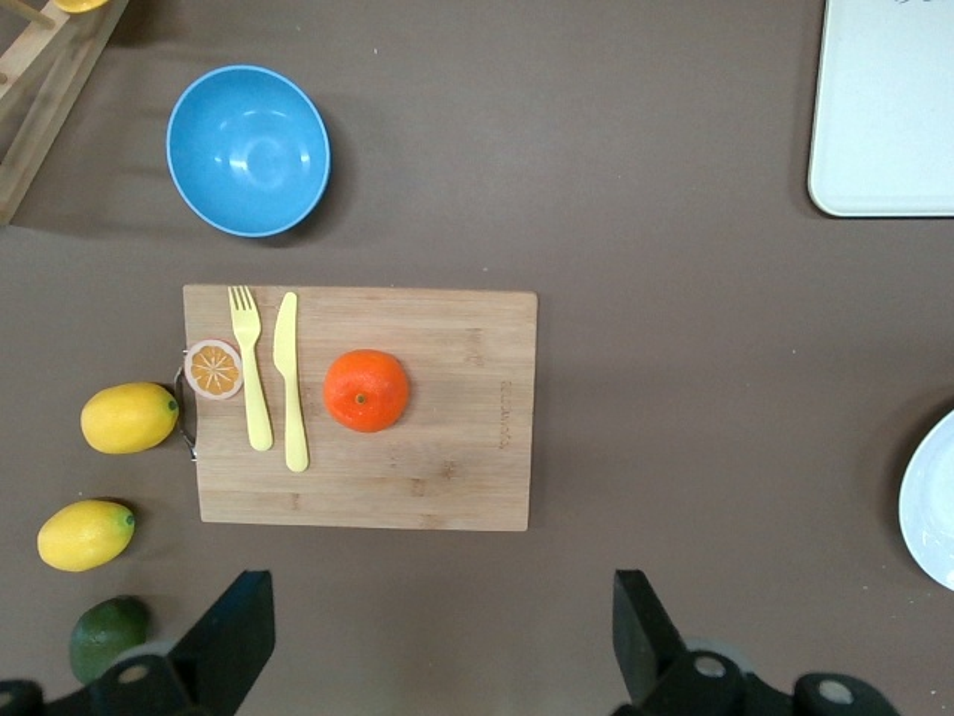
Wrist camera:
The real-world width of the blue bowl at <246, 137> is close to 132 millimeters.
The true width of the cutting board at <449, 469> is 327 millimeters.
The estimated width of the orange at <365, 381> is 74 millimeters.
